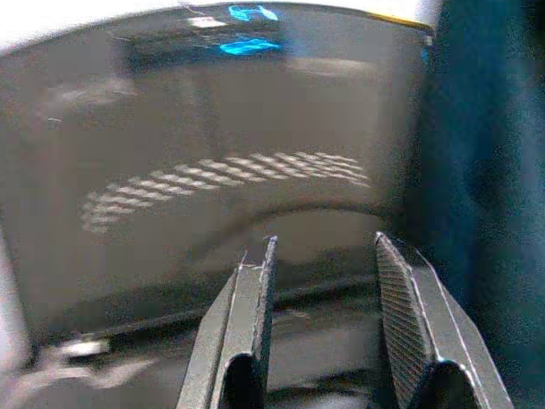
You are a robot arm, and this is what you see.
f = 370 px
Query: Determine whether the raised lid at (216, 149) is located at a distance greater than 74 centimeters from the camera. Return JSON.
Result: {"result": false}
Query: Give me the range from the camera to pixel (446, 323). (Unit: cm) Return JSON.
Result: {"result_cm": 7.2}
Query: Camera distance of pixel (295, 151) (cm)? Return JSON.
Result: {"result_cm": 34.2}
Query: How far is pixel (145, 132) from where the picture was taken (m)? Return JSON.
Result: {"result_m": 0.314}
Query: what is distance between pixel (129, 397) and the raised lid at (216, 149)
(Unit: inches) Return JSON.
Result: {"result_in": 9.2}
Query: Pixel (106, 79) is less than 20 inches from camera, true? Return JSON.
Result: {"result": true}
